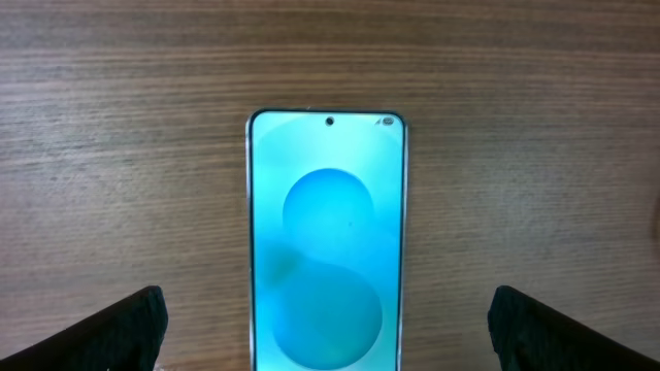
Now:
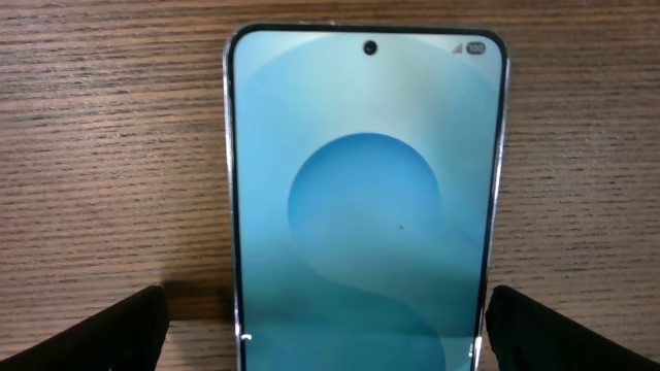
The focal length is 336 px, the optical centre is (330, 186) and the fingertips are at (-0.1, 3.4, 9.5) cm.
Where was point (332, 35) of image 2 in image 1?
[308, 114]
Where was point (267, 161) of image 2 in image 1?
[271, 185]
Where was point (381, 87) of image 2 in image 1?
[336, 143]
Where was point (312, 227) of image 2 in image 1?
[300, 224]
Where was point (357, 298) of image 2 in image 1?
[326, 269]
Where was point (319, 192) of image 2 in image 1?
[302, 203]
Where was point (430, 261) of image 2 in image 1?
[369, 245]
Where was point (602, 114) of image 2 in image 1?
[466, 156]
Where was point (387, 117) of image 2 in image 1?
[340, 160]
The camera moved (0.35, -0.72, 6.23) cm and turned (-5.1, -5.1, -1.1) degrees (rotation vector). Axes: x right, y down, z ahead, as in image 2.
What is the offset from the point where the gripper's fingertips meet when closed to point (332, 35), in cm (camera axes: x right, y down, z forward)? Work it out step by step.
Same point in image 1: (308, 114)
Lens distortion: small
With the camera's turn undone = (308, 114) rotated by (5.1, 5.1, 1.1) degrees = (340, 82)
Disparity in y = 82 - 35 = 47 px
Pixels from centre = 82 - 186 = -104 px
Depth = (focal length · move down - pixels from centre · move ahead) / disparity = (336 · (-0.72) - (-104) · 6.23) / 47 = (-241.92 - (-647.92)) / 47 = 406 / 47 = 8.6 cm
Right of the camera = (x - centre x) · depth / focal length = (332 - 330) · 8.6 / 336 = 0.1 cm
Down from the camera = (y - centre y) · depth / focal length = (35 - 186) · 8.6 / 336 = -3.9 cm
Offset = (right, down, depth) - fingertips = (0.1, -3.9, 8.6) - (-0.1, 3.4, 9.5) = (0.2, -7.3, -0.9) cm
Between the fingers? no
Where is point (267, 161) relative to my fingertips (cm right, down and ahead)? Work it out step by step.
Same point in image 1: (271, 185)
Lens distortion: small
With the camera's turn undone = (271, 185) rotated by (5.1, 5.1, 1.1) degrees = (302, 154)
Disparity in x = 302 - 267 = 35 px
Pixels from centre = 302 - 330 = -28 px
Depth = (focal length · move right - pixels from centre · move ahead) / disparity = (336 · 0.35 - (-28) · 6.23) / 35 = (117.6 - (-174.44)) / 35 = 292.04 / 35 = 8.3 cm
Right of the camera = (x - centre x) · depth / focal length = (267 - 330) · 8.3 / 336 = -1.6 cm
Down from the camera = (y - centre y) · depth / focal length = (161 - 186) · 8.3 / 336 = -0.6 cm
Offset = (right, down, depth) - fingertips = (-1.6, -0.6, 8.3) - (-0.1, 3.4, 9.5) = (-1.5, -4.0, -1.2) cm
Between the fingers? no
